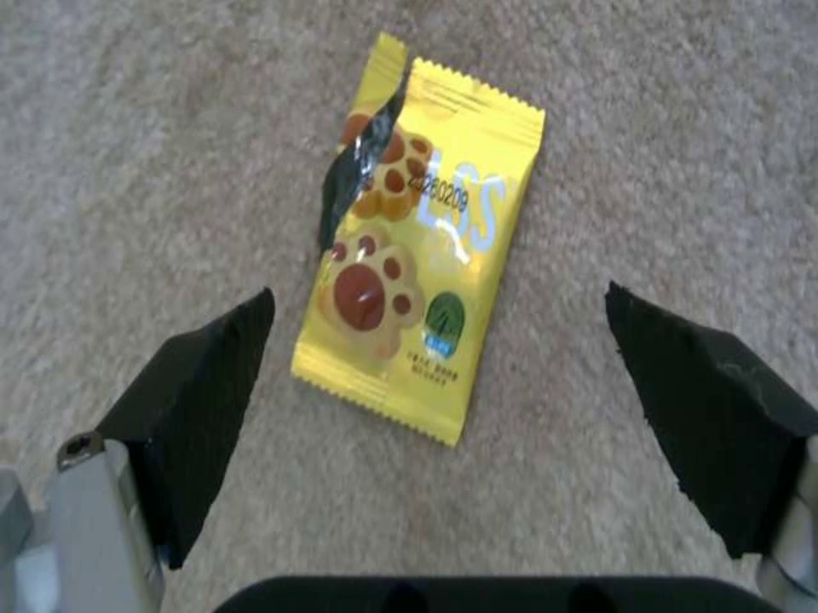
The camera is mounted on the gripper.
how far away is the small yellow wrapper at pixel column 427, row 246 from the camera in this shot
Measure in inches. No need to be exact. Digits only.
5

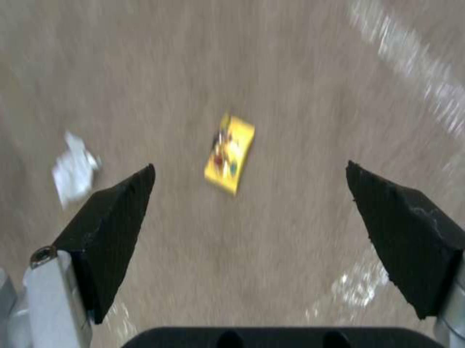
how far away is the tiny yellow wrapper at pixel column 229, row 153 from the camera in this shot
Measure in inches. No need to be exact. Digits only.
15

